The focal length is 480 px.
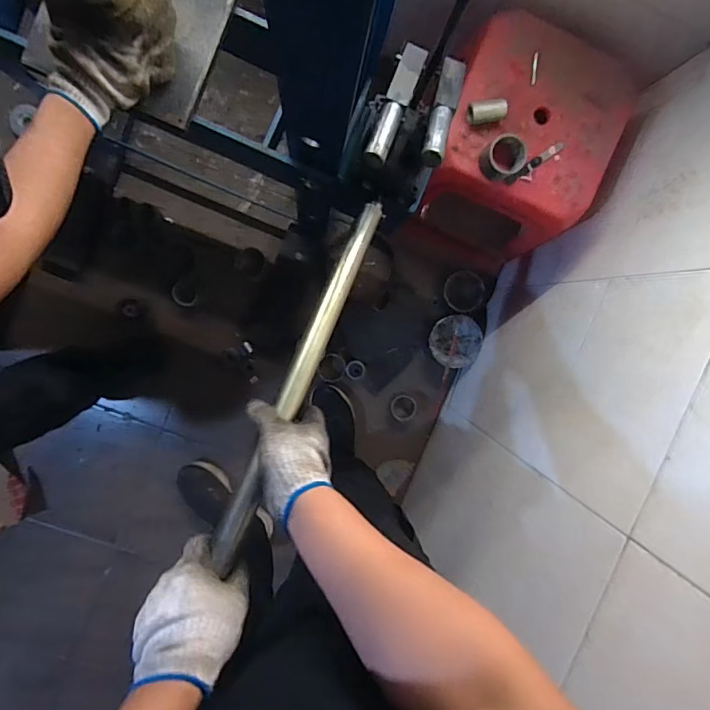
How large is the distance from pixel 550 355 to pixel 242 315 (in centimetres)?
68.5

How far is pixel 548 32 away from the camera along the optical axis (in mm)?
716

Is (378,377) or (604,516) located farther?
(378,377)

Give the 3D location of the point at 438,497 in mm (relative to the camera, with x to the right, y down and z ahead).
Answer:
(182, 310, 1062)

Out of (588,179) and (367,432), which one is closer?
(588,179)

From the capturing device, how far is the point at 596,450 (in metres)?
0.640

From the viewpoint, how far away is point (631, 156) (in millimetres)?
819

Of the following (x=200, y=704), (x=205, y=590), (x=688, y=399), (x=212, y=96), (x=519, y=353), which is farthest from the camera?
(x=212, y=96)

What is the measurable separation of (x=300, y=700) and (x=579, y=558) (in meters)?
0.367

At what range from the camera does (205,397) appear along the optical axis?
1.186 metres

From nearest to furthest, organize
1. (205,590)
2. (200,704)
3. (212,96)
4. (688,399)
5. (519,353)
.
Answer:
(200,704) → (205,590) → (688,399) → (519,353) → (212,96)

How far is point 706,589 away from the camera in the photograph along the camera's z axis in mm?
437

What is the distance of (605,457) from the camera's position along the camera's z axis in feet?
2.031

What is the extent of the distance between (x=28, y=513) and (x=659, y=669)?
1.254m

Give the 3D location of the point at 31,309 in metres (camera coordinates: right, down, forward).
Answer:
(-0.752, -0.107, 1.120)

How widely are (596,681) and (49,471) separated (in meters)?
1.183

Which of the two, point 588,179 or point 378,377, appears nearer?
point 588,179

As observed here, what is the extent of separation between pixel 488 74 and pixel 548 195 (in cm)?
20.7

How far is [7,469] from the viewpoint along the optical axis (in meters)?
1.104

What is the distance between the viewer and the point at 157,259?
3.767 feet

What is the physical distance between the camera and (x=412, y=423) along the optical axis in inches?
47.86

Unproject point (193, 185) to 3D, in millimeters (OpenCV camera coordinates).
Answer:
(-376, -395, 1120)

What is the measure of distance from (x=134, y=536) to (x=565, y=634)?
1037mm
